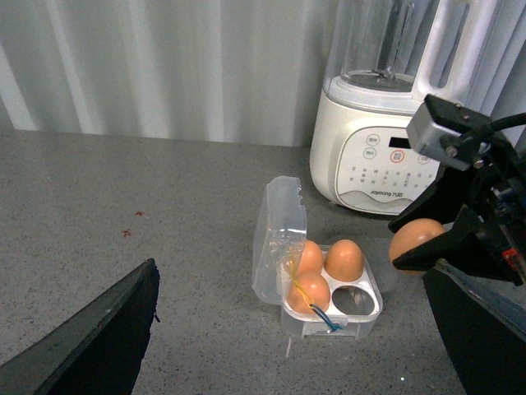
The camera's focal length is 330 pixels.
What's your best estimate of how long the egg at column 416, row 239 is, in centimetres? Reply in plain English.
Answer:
I make the egg at column 416, row 239 about 4.4 cm.
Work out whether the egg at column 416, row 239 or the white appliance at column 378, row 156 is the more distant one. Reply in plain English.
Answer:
The white appliance is further.
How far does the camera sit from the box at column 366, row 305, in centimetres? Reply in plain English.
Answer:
Somewhere near 32.1 cm.
